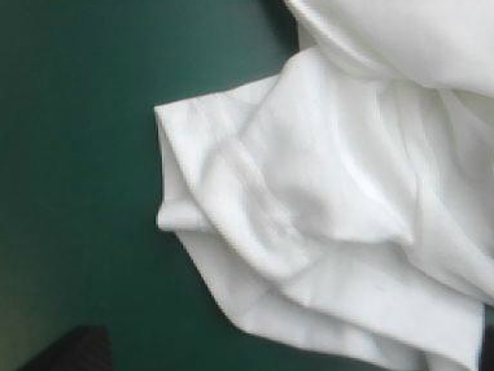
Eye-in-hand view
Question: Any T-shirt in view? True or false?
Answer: True

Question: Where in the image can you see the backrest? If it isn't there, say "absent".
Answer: absent

